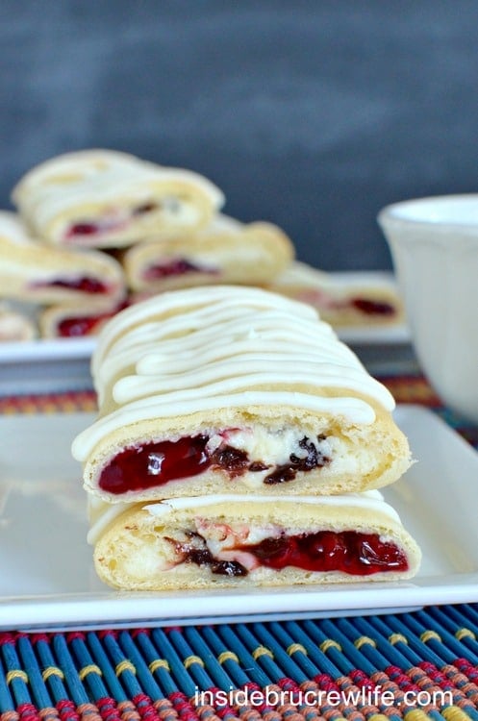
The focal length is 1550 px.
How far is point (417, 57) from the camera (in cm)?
80.4
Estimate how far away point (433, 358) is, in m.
0.494
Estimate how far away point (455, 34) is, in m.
0.798
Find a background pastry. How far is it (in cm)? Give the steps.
Position in the image: (112, 199)
Edge pixels: (12, 197), (223, 199)
Size in the image = sqrt((223 - 12)**2 + (199 - 197)**2) = 211 px
Real size ~ 8.8 cm
Depth = focal length * real size / size in the image = 1550 * 8.8 / 211 = 64.6 cm
